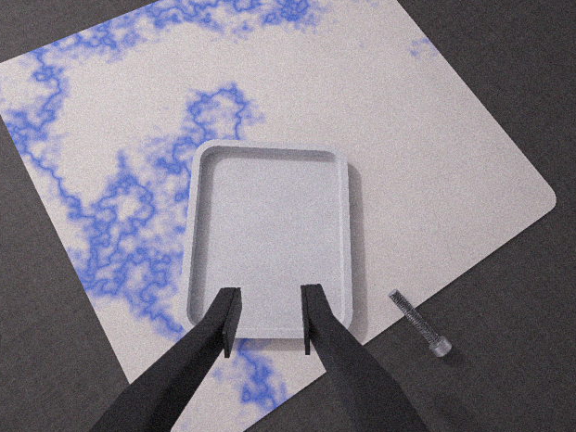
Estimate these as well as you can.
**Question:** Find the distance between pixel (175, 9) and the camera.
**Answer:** 10.6 inches.

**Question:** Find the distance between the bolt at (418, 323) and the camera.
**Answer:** 8.3 inches.

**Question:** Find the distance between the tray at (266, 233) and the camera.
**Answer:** 8.9 inches.

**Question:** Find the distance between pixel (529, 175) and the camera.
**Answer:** 10.1 inches.

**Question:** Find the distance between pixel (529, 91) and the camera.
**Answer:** 10.9 inches.

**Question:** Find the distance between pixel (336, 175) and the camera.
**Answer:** 9.4 inches.

